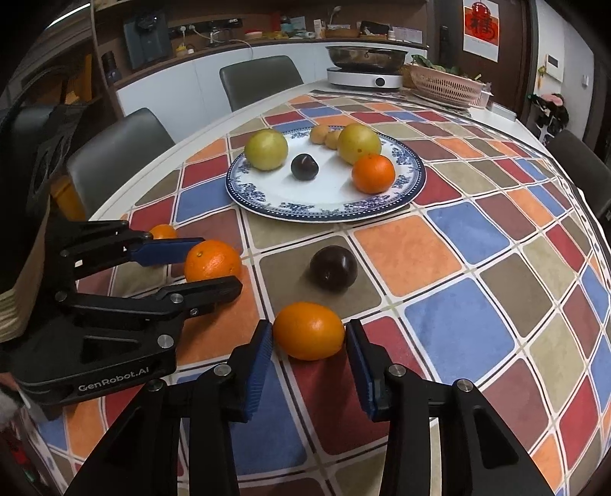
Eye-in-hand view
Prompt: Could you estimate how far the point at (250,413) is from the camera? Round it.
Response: approximately 7 cm

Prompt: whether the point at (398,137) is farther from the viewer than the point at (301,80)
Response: no

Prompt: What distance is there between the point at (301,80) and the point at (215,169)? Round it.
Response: approximately 83 cm

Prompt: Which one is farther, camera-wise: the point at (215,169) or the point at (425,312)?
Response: the point at (215,169)

